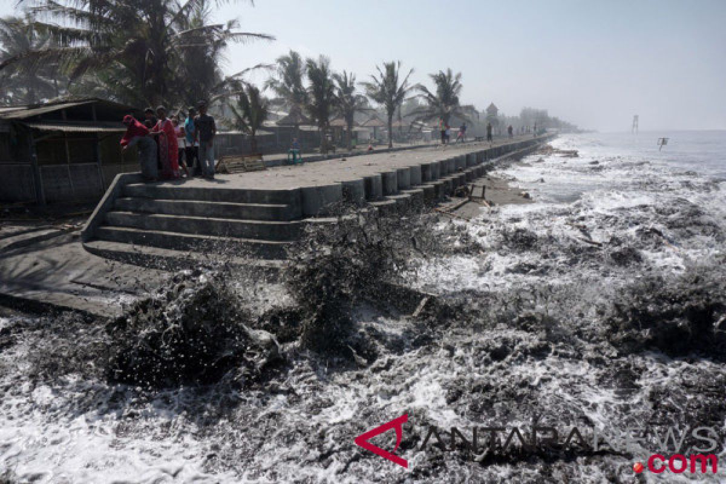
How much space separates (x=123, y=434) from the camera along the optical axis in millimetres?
3660

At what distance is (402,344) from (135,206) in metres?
6.05

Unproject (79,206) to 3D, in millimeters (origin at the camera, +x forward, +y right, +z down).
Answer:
(11953, -7637, -970)

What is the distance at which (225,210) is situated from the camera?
23.7 feet

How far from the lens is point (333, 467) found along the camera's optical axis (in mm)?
3229

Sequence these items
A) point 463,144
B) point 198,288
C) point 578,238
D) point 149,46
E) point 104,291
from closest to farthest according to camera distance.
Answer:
point 198,288 → point 104,291 → point 578,238 → point 149,46 → point 463,144

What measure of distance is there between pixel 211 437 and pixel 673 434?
361 cm

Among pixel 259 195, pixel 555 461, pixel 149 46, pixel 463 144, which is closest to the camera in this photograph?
pixel 555 461

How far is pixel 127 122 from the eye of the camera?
8.69 metres

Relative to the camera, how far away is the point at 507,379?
4.20 metres

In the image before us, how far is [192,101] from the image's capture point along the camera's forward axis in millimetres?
18594

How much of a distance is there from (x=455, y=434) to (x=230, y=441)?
1.78 meters

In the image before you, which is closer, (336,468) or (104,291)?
(336,468)

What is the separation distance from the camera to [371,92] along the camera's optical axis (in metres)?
42.7

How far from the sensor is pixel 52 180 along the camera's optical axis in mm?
11859

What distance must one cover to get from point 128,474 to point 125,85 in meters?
17.2

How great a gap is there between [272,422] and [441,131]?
31642 mm

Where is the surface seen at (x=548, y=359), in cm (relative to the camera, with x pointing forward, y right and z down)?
(450, 188, 119)

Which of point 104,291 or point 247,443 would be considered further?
point 104,291

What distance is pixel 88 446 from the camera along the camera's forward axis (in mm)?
3514

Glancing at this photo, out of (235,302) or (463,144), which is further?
(463,144)

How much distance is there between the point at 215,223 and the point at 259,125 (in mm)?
20907

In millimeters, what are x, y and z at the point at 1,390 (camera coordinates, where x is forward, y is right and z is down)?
(4195, -3419, 1405)
